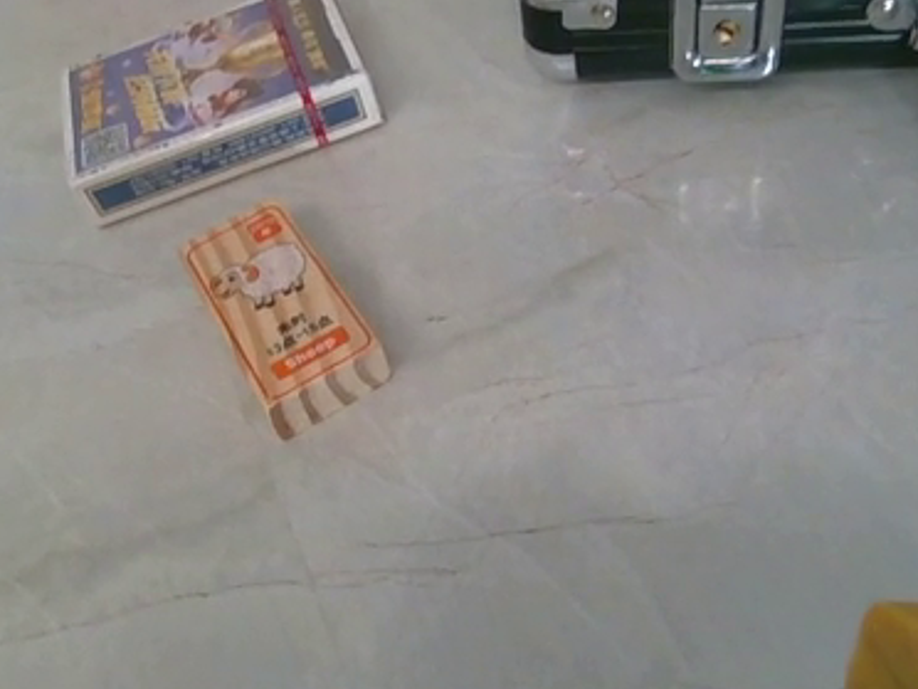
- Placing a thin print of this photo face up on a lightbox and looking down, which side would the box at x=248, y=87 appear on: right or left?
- Left.
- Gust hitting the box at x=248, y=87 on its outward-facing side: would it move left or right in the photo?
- Right.
